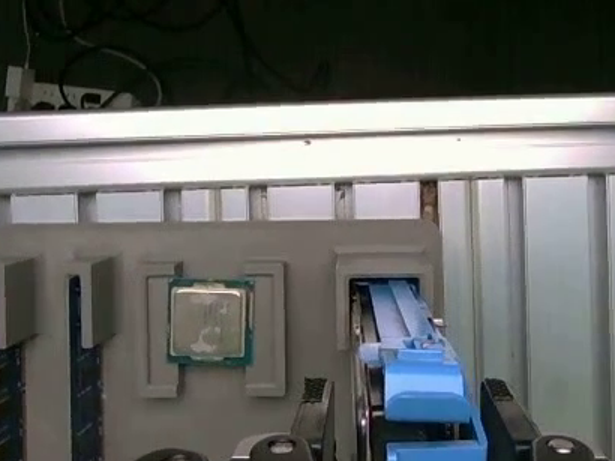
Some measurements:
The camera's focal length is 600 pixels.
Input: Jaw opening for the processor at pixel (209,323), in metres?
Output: The physical width of the processor at pixel (209,323) comes out to 0.036 metres.
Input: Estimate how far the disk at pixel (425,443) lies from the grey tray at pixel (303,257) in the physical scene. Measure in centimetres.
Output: From the grey tray at pixel (303,257) to the disk at pixel (425,443) it is 15.7 centimetres.
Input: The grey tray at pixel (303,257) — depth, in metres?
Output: From where the picture was taken, the grey tray at pixel (303,257) is about 0.269 metres away.
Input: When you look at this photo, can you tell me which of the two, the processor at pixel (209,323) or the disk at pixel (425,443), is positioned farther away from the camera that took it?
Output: Depth comparison of the processor at pixel (209,323) and the disk at pixel (425,443): the farther is the processor.
